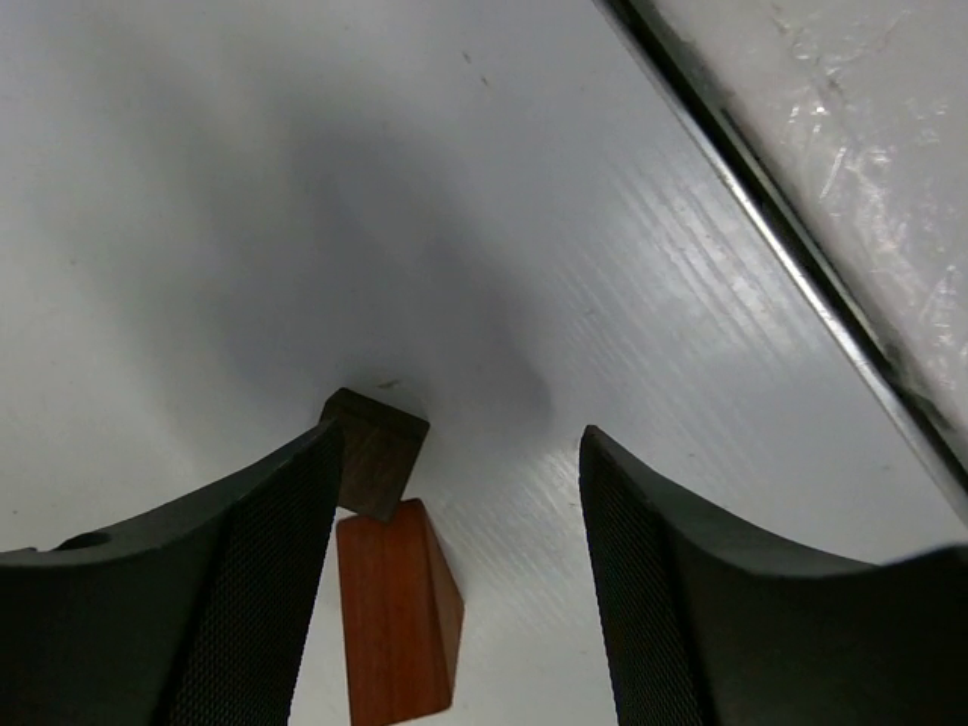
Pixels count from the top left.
* **gripper advance to level with the dark brown cube at column 374, row 451:** 0.007 m
* **fingertip-to-reddish-brown wedge at column 397, row 613 lateral offset:** 0.018 m left
* **the dark brown cube at column 374, row 451 horizontal side vs hand:** left
